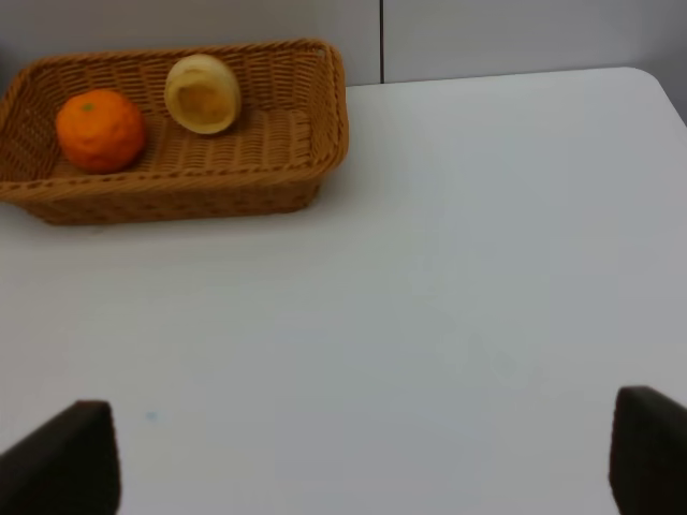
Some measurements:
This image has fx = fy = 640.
### Does point (534, 73) appear deeper in the image than the tan basket located at (332, 106)?
yes

### Who's farther from the camera here, point (471, 341) or the peach-like fruit located at (201, 92)?
the peach-like fruit located at (201, 92)

### Identify the one closer to the camera: point (496, 143) or point (605, 358).
point (605, 358)

### Give me the range from the camera to point (467, 321).
about 45.4 centimetres

### Range to point (395, 310)?
about 46.4 centimetres

